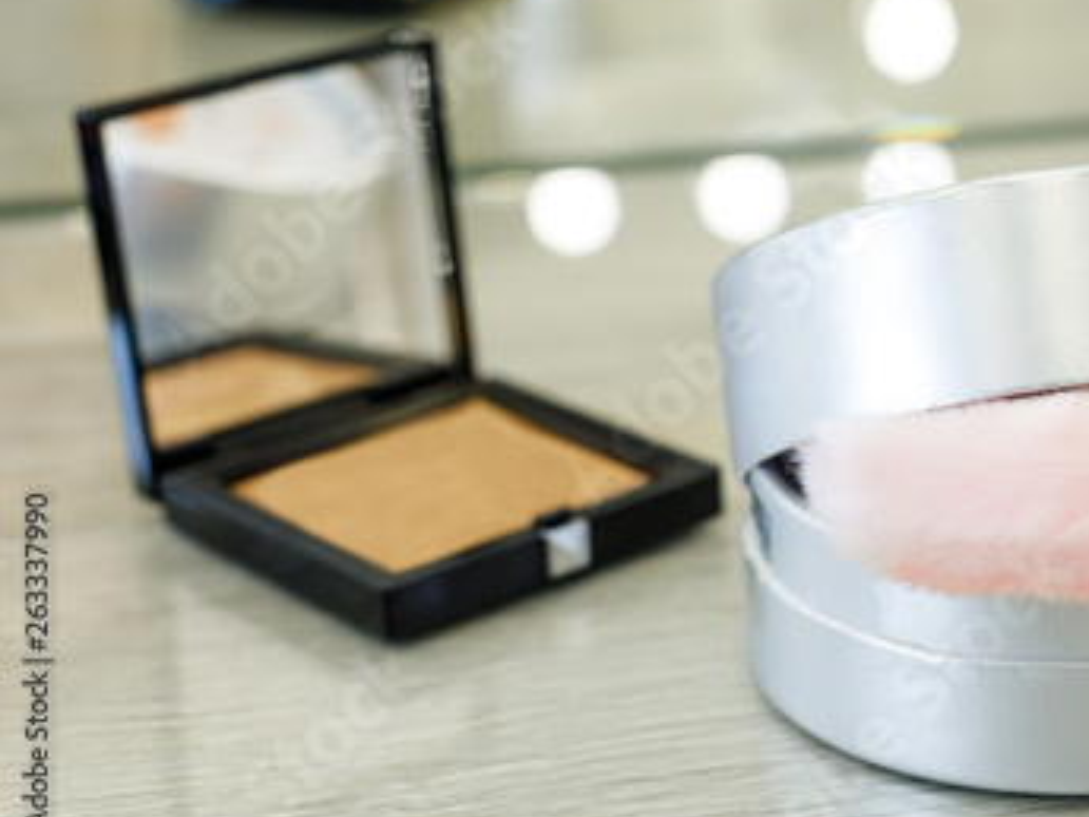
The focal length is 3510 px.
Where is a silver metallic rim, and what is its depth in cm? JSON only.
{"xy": [1033, 289], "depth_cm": 42.9}
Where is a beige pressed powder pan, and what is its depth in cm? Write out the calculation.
Position in the image: (438, 486)
Endpoints: (239, 495), (644, 473)
Apparent span = √((644 - 239)² + (495 - 473)²) = 406 px
Real span ≈ 6.1 cm
Distance from the camera = focal length · real span / apparent span = 3510 · 6.1 / 406 = 52.7 cm
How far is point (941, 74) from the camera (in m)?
0.763
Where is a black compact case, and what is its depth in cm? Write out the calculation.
Position in the image: (327, 330)
Endpoints: (150, 102), (530, 590)
Apparent span = √((530 - 150)² + (590 - 102)²) = 619 px
Real span ≈ 9.7 cm
Distance from the camera = focal length · real span / apparent span = 3510 · 9.7 / 619 = 55.0 cm
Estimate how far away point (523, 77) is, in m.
0.761
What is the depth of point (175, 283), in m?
0.547
